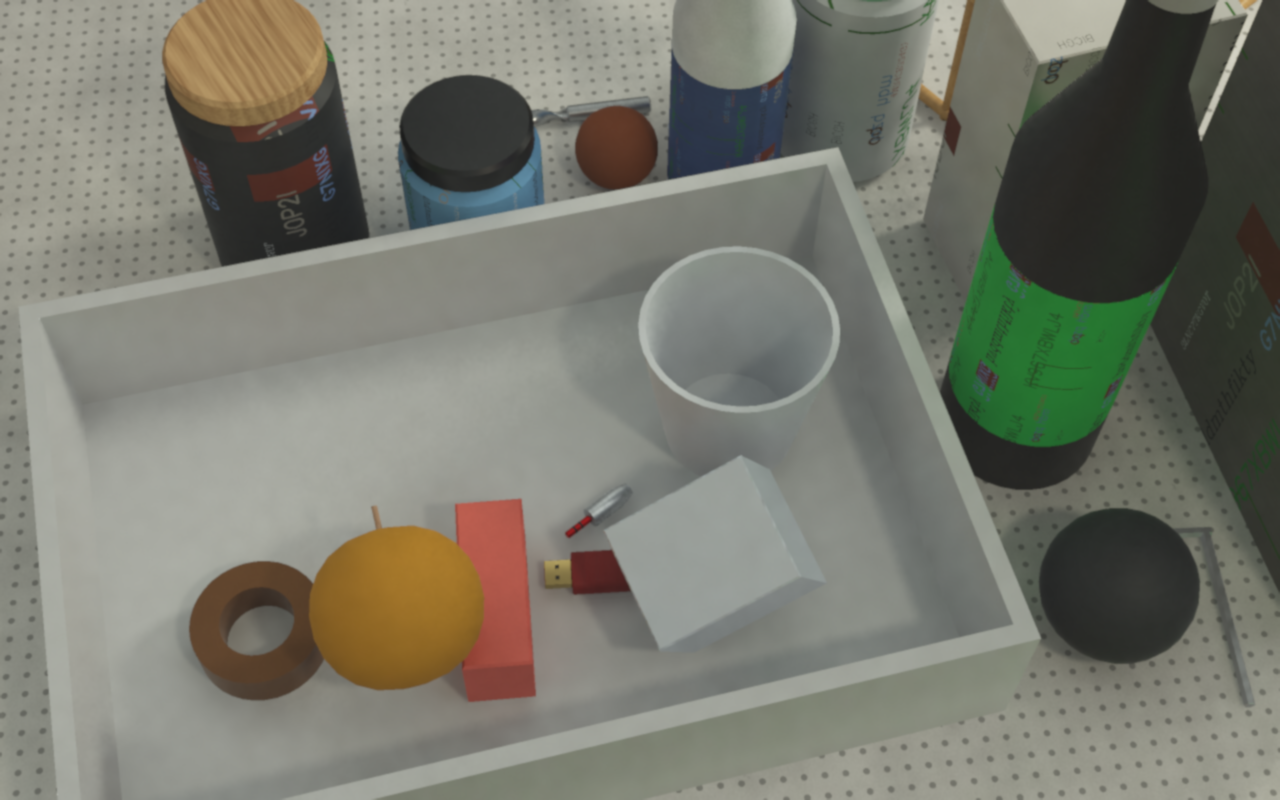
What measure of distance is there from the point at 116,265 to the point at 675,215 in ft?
0.938

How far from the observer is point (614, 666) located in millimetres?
747

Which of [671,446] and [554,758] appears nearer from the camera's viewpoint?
[554,758]

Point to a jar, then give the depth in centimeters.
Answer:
[263, 128], 74.3 centimeters

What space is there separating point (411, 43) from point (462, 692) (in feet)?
1.265

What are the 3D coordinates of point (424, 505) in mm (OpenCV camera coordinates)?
(-99, 48, 789)

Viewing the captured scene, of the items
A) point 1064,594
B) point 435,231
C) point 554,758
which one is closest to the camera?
point 554,758

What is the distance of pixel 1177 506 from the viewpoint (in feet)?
2.610

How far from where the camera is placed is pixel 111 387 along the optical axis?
0.810 m

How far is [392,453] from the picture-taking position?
80.3 centimetres

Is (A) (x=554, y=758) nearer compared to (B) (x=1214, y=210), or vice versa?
(A) (x=554, y=758)

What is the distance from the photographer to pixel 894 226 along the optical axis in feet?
2.891

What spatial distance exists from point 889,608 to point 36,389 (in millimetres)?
383

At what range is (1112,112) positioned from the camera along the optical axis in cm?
61.5

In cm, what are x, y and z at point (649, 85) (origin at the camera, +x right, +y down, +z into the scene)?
(0.5, -17.1, 93.1)

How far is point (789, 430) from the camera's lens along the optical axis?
2.488 feet

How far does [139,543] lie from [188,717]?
0.295 feet

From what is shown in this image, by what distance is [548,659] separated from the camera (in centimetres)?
74.9
